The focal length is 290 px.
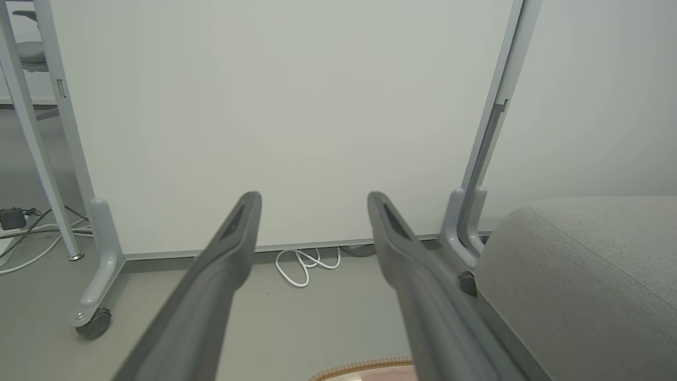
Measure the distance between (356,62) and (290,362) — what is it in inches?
26.08

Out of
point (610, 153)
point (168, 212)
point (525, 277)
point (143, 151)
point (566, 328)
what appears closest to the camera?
point (566, 328)

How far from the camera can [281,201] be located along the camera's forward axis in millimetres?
747

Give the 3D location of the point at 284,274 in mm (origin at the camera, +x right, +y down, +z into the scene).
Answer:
(-154, 240, 809)

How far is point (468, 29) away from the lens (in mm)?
657

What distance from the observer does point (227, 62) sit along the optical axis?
1.864ft

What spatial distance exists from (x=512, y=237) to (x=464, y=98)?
0.363 meters

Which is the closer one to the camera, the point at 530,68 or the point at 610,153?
the point at 530,68

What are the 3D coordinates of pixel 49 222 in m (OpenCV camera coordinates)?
(-1.007, 0.113, 0.908)

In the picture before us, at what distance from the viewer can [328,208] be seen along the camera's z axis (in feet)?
2.589

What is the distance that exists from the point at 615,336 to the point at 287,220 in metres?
0.659

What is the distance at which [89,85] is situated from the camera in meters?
0.523

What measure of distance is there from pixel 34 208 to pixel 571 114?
5.962 ft

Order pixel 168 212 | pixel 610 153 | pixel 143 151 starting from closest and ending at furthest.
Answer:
pixel 143 151 < pixel 168 212 < pixel 610 153

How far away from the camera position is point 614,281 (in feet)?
1.369

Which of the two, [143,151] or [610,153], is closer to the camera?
[143,151]

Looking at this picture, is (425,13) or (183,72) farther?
(425,13)

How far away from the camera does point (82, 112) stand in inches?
21.31

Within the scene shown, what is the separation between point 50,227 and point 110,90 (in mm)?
699

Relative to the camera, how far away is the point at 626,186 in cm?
102.1

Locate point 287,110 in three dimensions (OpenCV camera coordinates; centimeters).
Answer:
(-11.8, -18.3, 64.2)

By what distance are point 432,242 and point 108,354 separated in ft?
3.040

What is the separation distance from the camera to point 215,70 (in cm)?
56.9
